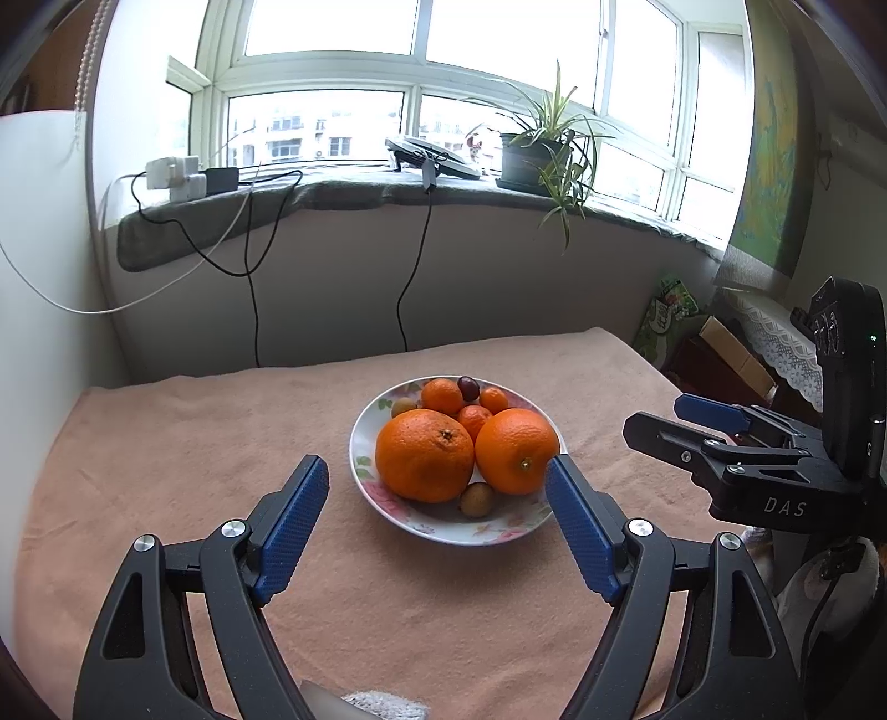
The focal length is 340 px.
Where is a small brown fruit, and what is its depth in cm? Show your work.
Location: (477, 499)
Edge pixels: (459, 500), (495, 500)
Apparent span = 495 − 459 = 36 px
Actual span ≈ 2.6 cm
Depth = focal length × actual span ÷ apparent span = 340 × 2.6 ÷ 36 = 24.6 cm
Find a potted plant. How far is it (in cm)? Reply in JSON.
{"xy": [531, 155], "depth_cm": 50.9}
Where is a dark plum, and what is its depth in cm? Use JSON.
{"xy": [469, 387], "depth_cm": 31.3}
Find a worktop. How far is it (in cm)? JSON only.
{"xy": [166, 442], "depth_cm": 25.0}
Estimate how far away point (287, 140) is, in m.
0.918
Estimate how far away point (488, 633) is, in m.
0.164
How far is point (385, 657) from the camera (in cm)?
14.7
